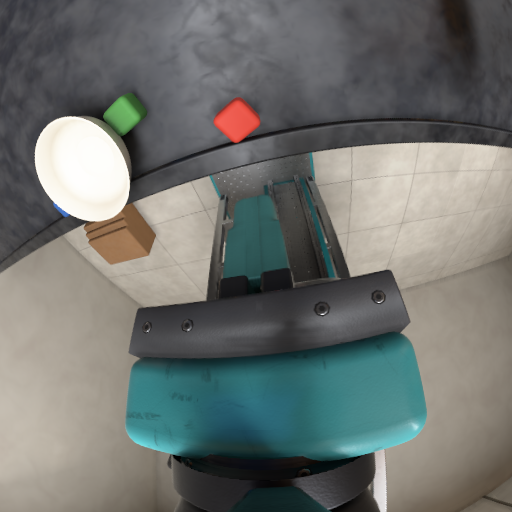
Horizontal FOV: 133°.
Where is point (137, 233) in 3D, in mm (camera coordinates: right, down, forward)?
(-823, -156, 1382)

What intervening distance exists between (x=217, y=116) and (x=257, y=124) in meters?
0.048

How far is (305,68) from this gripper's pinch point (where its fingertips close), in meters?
0.225

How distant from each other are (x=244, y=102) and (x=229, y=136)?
47mm

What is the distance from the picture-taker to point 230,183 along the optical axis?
115.4 cm

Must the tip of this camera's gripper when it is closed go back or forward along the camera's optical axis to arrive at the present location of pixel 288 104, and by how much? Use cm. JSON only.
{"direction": "forward", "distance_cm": 10.6}

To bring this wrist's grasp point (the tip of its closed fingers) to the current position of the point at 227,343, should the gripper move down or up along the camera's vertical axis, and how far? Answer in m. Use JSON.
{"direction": "down", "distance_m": 0.046}

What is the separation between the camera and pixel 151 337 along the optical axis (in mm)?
69

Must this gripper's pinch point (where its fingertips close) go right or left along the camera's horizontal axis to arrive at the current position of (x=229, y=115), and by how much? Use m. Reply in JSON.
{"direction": "left", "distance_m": 0.033}

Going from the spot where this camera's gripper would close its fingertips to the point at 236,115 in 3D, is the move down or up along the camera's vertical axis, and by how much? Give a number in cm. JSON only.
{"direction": "up", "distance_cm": 14.1}

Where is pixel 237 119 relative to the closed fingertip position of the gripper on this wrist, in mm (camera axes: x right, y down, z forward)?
(-24, -138, 93)

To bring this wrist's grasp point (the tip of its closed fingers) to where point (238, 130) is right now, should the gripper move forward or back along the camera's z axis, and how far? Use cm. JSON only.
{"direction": "forward", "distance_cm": 10.4}

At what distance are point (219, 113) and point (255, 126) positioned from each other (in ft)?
0.151

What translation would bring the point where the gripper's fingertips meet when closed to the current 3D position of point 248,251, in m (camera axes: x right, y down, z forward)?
(-0.006, 0.019, -0.038)

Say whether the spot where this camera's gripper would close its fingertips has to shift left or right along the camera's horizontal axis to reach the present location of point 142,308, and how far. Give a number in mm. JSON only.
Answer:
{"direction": "left", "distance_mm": 47}

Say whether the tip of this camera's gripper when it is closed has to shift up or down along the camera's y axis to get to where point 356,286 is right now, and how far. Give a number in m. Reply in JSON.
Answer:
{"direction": "down", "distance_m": 0.030}

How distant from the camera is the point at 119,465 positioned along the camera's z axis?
1266mm

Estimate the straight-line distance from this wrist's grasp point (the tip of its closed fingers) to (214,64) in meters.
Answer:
0.222

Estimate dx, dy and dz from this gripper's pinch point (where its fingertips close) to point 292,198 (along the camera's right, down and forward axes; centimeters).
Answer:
(17.3, -25.6, 90.0)

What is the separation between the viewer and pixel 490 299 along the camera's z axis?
6.111 ft
